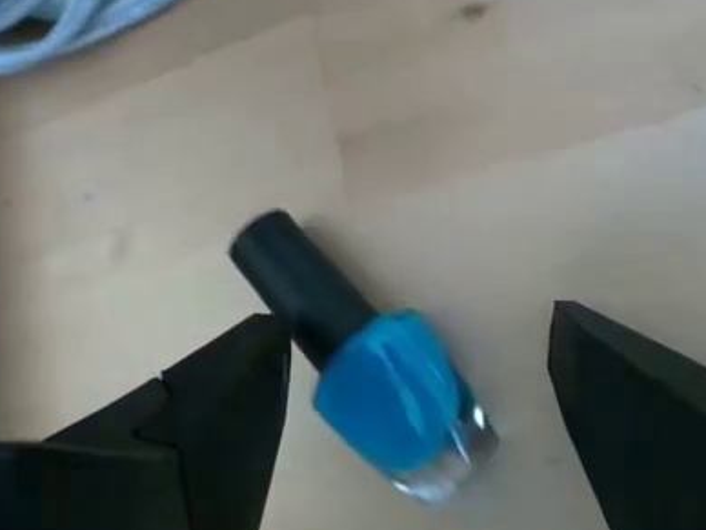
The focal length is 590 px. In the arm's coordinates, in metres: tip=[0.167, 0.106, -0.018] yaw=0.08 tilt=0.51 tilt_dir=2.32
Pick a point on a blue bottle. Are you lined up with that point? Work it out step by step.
Blue bottle: pixel (390, 397)
Spot straight below the gripper: (421, 323)
Gap right in the image ≈ -0.001 m
Gap up in the image ≈ -0.010 m
Image right, in the arm's axes = (cos(yaw), sin(yaw)) = (cos(0.08), sin(0.08)) = (0.997, 0.080)
Image up, in the arm's axes = (-sin(yaw), cos(yaw)) = (-0.080, 0.997)
Move = gap right × image right + gap up × image up = -0.001 × (0.997, 0.080) + (-0.010) × (-0.080, 0.997) = (0.000, -0.010) m
New position = tip + move = (0.167, 0.106) + (0.000, -0.010) = (0.167, 0.096) m
Distance to move = √(0.000² + (-0.010)²) = 0.010 m
Lined up (within 0.02 m)? 0.010 < 0.02, so yes
